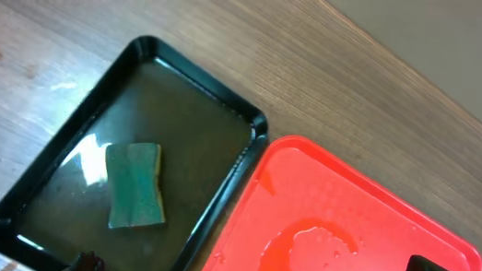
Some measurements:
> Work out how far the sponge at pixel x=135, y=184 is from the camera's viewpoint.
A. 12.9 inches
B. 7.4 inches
A
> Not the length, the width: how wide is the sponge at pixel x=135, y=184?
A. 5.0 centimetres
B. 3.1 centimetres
A
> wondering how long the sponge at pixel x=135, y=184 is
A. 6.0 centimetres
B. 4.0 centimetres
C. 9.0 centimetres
C
